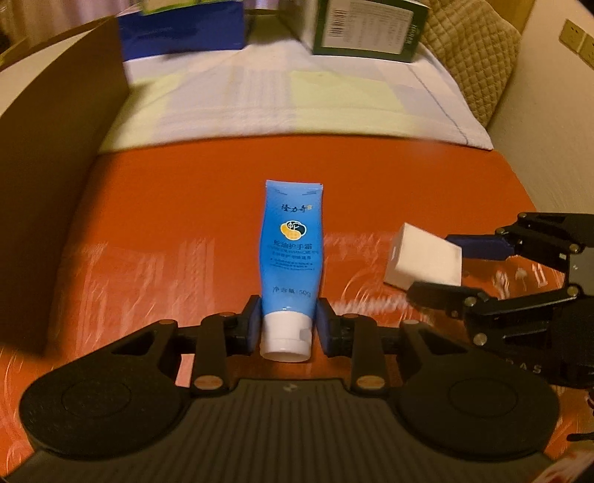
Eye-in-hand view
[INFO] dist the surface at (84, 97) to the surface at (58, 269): 160 mm
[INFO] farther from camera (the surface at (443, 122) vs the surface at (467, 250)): the surface at (443, 122)
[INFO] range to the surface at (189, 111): 265 mm
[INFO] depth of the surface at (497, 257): 163 mm
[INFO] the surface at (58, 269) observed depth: 162 mm
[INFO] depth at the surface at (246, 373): 147 mm
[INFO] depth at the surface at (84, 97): 184 mm
